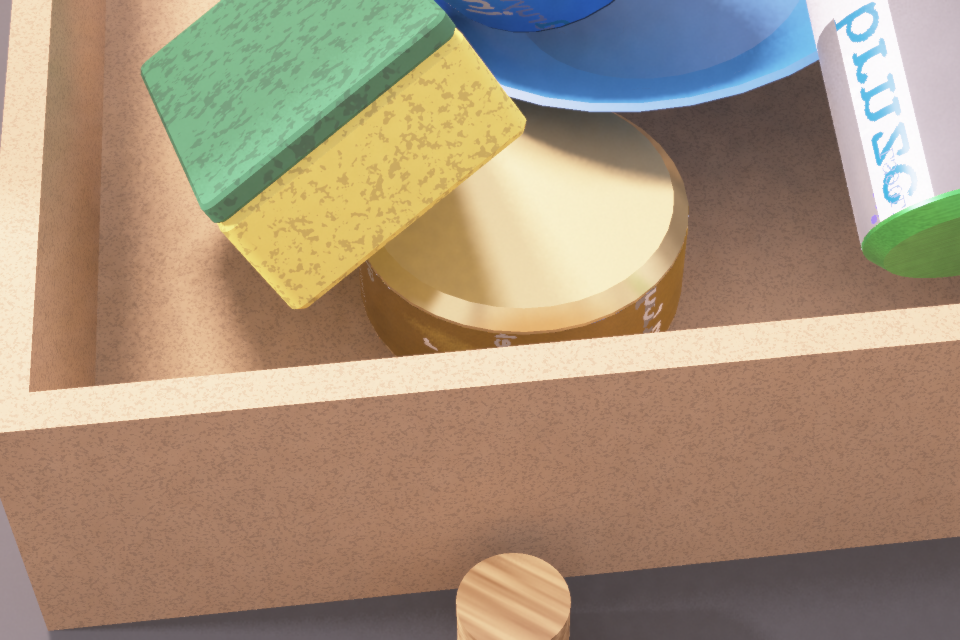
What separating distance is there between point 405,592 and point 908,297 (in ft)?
0.52

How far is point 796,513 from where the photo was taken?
0.43 meters

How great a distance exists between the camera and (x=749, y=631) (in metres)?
0.43

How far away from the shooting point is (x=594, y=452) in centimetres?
40.1

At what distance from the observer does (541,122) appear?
484mm

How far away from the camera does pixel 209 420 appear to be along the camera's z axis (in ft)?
1.24

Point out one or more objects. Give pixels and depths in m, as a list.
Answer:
- can (539, 244): 0.456 m

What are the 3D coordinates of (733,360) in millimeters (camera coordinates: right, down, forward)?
(52, 8, 383)

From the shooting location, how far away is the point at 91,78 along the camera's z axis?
52.2 centimetres

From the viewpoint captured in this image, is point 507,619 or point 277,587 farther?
point 277,587

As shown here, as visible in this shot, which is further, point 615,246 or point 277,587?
point 615,246

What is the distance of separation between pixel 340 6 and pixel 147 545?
0.13 m

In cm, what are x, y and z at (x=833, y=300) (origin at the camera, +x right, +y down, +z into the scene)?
(9.3, -0.5, 48.9)

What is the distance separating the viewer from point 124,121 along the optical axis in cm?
53.7

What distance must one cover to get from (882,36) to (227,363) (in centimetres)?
18.3

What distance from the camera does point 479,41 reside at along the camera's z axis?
1.676ft

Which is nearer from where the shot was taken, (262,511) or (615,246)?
(262,511)

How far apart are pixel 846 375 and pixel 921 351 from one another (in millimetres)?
16
